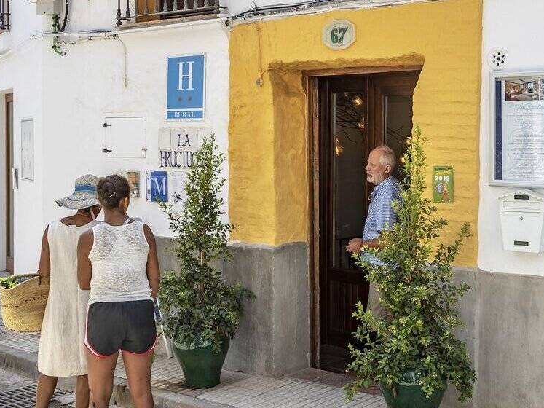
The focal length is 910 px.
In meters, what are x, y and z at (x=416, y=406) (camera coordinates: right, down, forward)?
(0.92, 1.28, 5.77)

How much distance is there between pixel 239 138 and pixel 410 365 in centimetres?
272

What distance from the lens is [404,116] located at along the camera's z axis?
288 inches

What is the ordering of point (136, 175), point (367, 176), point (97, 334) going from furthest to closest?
point (136, 175) > point (367, 176) > point (97, 334)

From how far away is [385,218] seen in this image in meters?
6.63

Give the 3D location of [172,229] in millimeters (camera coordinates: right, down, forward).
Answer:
(-822, 215, 7541)

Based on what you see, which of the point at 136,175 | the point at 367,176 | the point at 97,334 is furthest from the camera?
the point at 136,175

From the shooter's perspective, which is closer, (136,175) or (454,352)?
(454,352)

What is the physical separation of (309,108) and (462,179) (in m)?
1.91

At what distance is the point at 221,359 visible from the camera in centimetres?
718

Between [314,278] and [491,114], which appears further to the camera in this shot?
[314,278]

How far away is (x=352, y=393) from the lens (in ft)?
19.6

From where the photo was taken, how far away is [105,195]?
5541mm

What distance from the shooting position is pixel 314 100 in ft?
25.4

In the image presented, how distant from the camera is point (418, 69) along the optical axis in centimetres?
687

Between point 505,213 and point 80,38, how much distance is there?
5.01 metres

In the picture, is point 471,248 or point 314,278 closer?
point 471,248

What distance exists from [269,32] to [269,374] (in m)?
2.81

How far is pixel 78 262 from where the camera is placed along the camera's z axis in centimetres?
558

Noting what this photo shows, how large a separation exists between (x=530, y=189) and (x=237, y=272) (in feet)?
9.02

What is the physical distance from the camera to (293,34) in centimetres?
721

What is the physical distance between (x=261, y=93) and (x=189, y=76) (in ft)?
2.88

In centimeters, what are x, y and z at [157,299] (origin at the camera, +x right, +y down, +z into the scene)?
(-96, 80, 759)
